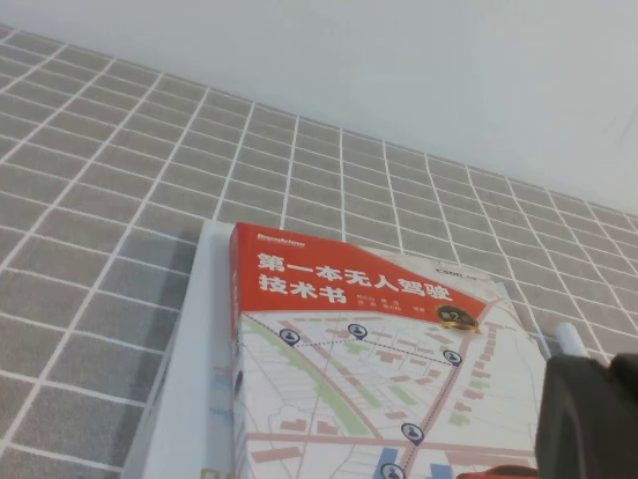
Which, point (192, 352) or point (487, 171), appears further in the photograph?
point (487, 171)

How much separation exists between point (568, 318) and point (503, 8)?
0.321 meters

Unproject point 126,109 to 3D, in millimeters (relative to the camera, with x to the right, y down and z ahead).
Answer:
(-171, -115, 632)

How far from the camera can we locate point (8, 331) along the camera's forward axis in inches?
13.43

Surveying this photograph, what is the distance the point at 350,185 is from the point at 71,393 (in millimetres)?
361

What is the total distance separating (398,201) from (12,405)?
15.63 inches

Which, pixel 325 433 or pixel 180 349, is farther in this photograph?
pixel 180 349

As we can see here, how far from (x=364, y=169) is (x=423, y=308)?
294 mm

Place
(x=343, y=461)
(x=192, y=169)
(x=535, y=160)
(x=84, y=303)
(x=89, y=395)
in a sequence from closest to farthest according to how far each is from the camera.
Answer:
(x=343, y=461) < (x=89, y=395) < (x=84, y=303) < (x=192, y=169) < (x=535, y=160)

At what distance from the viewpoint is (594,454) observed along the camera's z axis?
78 millimetres

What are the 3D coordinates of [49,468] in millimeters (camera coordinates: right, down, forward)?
(-106, 90, 278)

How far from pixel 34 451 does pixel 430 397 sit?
173 millimetres

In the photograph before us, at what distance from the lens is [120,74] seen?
0.704 metres

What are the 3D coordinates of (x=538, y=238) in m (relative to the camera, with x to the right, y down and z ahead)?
(0.202, 0.000, 0.645)

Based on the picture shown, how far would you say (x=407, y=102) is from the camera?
73.7 centimetres

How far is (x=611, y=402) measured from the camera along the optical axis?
9.2cm

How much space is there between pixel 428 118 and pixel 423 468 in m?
0.516

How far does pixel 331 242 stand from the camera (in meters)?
0.441

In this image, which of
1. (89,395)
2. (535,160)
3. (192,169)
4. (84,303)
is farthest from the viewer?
(535,160)

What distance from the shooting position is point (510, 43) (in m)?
0.695

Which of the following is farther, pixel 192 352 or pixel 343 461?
pixel 192 352

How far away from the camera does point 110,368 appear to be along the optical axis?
33.8cm

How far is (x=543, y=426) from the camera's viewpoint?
11.2 cm
